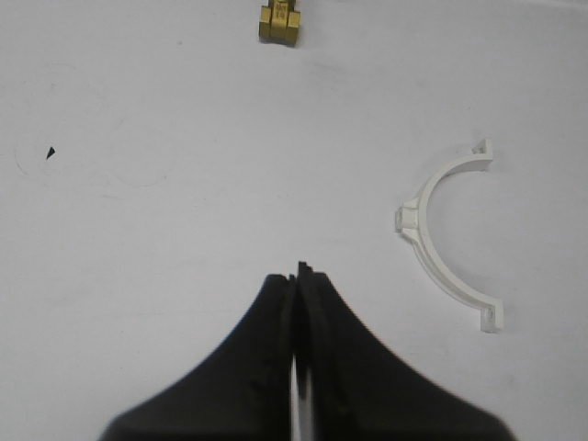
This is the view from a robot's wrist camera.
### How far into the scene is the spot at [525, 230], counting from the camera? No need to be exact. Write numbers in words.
Thirty-six centimetres

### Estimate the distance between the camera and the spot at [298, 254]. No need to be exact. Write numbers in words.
Thirty-four centimetres

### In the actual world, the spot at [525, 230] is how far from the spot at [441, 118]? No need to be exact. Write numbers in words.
Twelve centimetres

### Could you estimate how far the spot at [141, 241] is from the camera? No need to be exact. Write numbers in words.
Thirty-two centimetres

